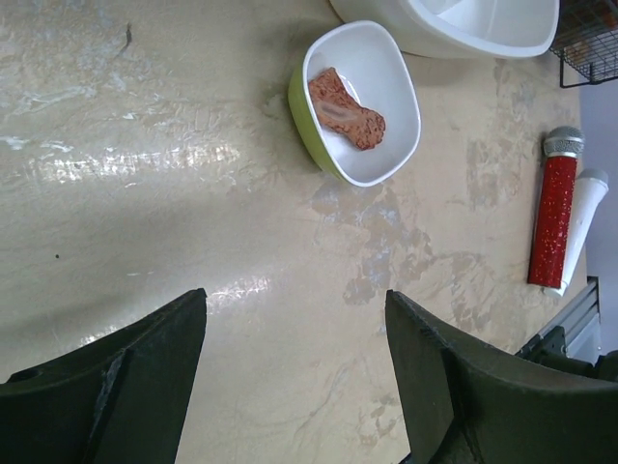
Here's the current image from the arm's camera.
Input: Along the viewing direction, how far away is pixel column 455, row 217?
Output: 410 millimetres
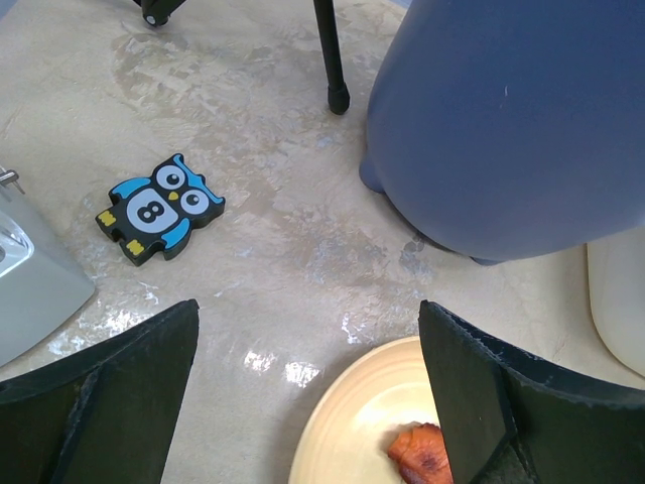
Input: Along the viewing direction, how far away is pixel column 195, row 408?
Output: 233 millimetres
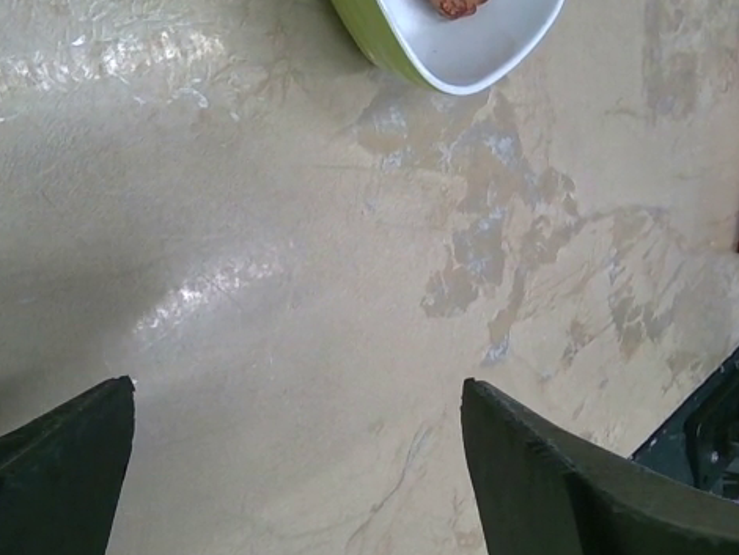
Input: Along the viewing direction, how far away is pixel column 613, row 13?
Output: 349 millimetres
